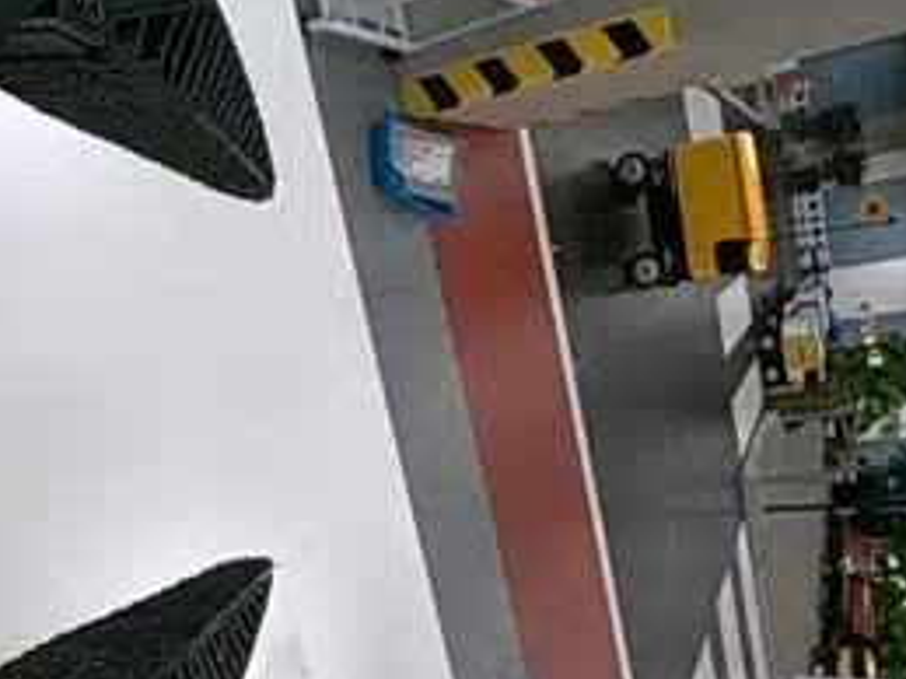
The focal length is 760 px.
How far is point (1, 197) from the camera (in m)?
0.353
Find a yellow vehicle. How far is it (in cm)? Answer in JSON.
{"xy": [697, 180], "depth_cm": 393.3}
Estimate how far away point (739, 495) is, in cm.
652.7
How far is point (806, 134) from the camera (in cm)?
1213.3
